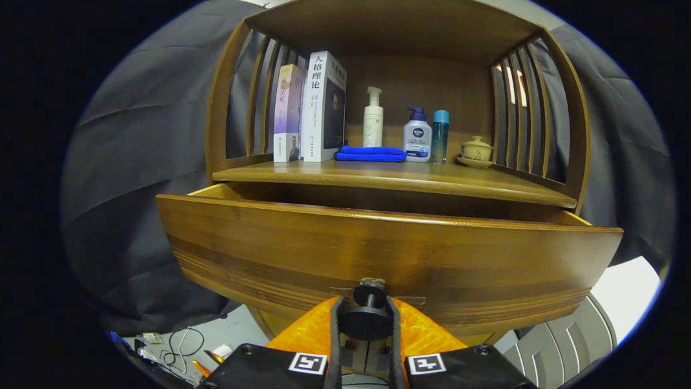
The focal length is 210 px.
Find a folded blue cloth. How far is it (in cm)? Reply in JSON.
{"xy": [370, 151], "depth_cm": 38.6}
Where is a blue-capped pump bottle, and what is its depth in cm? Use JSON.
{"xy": [417, 136], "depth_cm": 40.5}
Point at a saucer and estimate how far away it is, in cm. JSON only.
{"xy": [474, 163], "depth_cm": 41.3}
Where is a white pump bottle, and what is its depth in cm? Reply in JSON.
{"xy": [373, 118], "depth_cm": 41.2}
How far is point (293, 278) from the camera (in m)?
0.151
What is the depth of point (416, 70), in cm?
43.6
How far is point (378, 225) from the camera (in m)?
0.126
